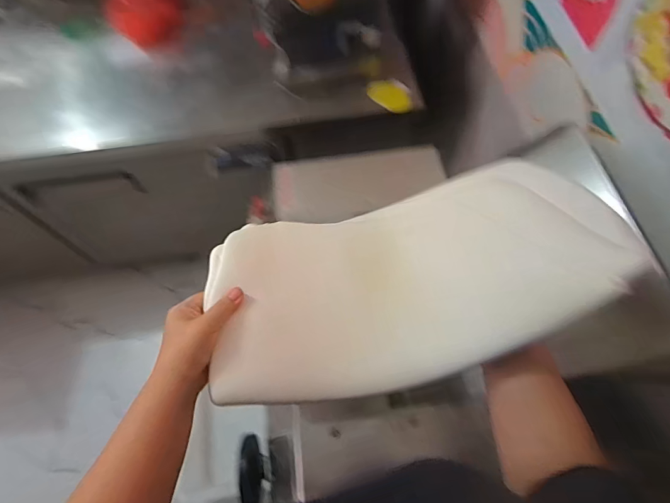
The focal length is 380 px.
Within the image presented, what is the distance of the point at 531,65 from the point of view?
739 millimetres

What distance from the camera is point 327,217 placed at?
763mm

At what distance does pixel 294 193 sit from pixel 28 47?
3.556 ft

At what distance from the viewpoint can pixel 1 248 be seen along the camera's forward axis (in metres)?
1.481

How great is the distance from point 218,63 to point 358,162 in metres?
0.639

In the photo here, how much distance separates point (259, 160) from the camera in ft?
3.669

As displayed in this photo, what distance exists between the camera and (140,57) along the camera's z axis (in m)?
1.079

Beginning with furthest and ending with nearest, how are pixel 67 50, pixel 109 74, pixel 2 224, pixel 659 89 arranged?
pixel 2 224 > pixel 67 50 > pixel 109 74 > pixel 659 89

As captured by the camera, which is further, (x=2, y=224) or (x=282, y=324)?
(x=2, y=224)

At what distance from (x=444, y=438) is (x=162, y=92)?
1.125 m

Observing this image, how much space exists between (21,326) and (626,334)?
1984mm

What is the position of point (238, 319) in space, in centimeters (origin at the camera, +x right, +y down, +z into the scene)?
(-10.5, 7.4, 41.8)

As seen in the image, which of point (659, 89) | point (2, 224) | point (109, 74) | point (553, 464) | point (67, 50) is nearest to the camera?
point (553, 464)

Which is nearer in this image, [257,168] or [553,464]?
[553,464]

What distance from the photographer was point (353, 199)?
0.765 m

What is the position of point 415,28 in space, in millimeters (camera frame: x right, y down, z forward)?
(259, -721, 1243)

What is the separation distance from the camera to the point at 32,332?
1575 millimetres

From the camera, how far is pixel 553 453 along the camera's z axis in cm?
38.4

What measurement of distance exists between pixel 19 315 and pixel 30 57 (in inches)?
39.74

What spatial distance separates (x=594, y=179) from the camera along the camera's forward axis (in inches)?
21.71

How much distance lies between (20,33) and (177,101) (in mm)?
573

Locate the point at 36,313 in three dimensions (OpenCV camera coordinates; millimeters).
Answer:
(-1227, 255, 1580)

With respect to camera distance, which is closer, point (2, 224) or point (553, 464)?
point (553, 464)
